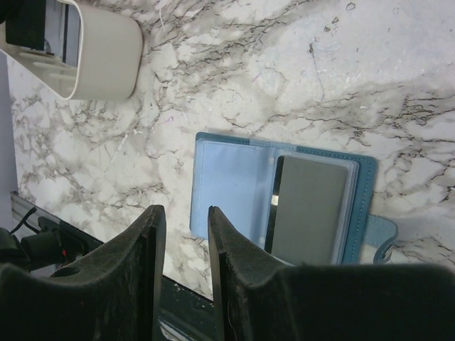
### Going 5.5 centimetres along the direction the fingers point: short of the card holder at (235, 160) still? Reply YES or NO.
YES

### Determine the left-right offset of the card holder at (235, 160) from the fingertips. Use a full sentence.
Centering the tool tip on the card holder at (235, 160) calls for a sideways translation of 4.0 centimetres right.

